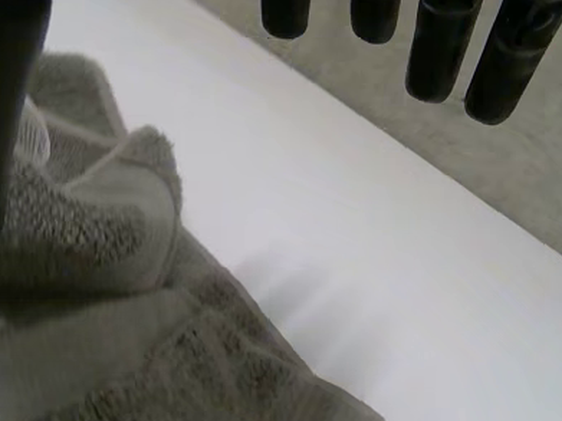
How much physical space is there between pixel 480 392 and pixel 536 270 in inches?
9.86

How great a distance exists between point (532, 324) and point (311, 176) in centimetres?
21.4

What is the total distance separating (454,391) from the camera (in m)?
0.336

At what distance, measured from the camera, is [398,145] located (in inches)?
26.27

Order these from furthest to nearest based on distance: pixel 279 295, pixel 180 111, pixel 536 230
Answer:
pixel 536 230
pixel 180 111
pixel 279 295

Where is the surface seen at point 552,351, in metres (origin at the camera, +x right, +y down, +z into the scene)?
(0.207, 0.108, 0.431)

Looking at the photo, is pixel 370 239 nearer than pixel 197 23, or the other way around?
pixel 370 239

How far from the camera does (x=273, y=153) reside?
482 millimetres

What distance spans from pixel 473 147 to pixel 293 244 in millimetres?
358

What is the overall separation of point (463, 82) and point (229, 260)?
42.6 centimetres

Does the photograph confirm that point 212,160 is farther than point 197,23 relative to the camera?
No

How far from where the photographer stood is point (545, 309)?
48.6 cm

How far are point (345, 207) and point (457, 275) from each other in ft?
0.346

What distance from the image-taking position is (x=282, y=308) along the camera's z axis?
317mm

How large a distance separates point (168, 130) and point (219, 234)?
120 mm

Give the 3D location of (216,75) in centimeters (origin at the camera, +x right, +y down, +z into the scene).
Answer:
(-6.4, -13.4, 56.8)

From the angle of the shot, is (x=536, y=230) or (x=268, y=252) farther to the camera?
(x=536, y=230)

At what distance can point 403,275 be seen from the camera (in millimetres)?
416

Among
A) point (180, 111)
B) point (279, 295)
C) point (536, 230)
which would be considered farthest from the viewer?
point (536, 230)

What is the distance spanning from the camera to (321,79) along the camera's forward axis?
2.339 feet

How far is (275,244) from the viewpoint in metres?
0.364

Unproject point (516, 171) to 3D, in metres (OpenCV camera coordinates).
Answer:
(0.260, -0.042, 0.635)

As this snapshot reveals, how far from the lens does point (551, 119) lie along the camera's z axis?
0.607 metres
